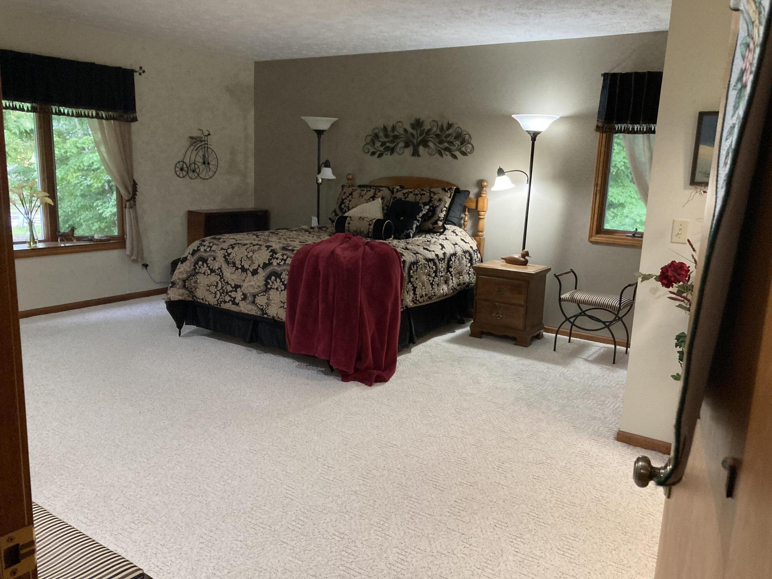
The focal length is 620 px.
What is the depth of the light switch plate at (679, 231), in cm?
299.5
